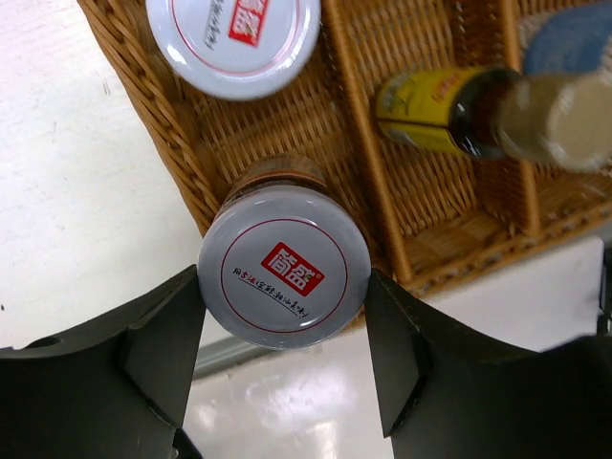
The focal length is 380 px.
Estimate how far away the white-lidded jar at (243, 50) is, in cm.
13.8
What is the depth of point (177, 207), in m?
0.260
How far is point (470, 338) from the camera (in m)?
0.077
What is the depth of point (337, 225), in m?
0.126
